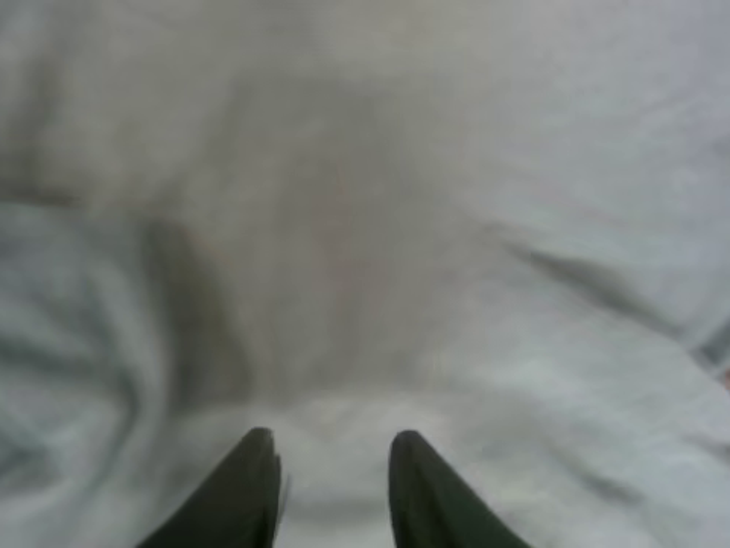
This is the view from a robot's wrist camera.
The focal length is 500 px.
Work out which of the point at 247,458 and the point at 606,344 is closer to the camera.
The point at 247,458
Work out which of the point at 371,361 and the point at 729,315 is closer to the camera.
The point at 371,361
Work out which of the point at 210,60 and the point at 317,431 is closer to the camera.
The point at 317,431
